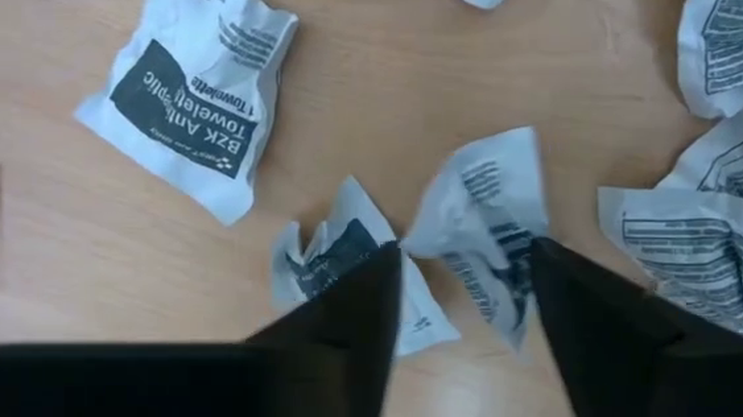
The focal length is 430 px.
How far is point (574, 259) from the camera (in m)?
0.090
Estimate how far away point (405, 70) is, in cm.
10.2
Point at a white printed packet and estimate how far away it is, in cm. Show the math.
Pixel: (182, 106)
Edge pixels: (134, 33), (271, 126)
Apparent size = √((271 - 134)² + (126 - 33)²) = 166 px
True size ≈ 3.9 cm
Distance = focal length · true size / apparent size = 430 · 3.9 / 166 = 10.1 cm
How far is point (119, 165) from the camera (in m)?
0.116
